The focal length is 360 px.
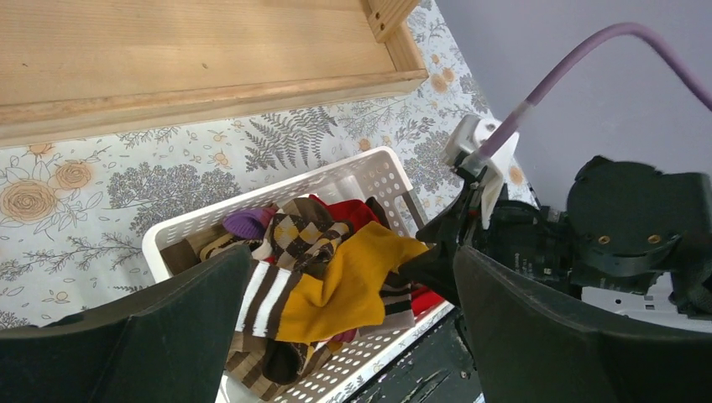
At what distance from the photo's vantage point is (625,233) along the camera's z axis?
19.3 centimetres

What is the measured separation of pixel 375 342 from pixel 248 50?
0.40 m

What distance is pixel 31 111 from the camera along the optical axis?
11.87 inches

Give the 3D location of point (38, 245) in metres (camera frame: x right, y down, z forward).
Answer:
(-0.288, 0.036, 0.321)

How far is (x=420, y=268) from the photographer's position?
345mm

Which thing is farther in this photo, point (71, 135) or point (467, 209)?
point (71, 135)

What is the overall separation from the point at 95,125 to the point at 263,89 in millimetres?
172

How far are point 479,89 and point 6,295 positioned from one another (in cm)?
76.3

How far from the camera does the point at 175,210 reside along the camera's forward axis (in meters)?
0.39

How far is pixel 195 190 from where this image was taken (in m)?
0.40

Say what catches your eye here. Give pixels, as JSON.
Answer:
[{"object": "basket", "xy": [353, 172]}]

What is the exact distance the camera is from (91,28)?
385 mm

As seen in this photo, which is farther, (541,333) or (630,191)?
(630,191)

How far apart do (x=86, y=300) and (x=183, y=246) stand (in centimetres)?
9.3

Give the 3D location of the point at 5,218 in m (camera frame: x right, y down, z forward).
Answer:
(-0.311, 0.012, 0.315)

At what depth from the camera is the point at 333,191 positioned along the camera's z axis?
0.49m

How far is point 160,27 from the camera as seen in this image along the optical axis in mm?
425

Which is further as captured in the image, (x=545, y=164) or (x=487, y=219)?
(x=545, y=164)
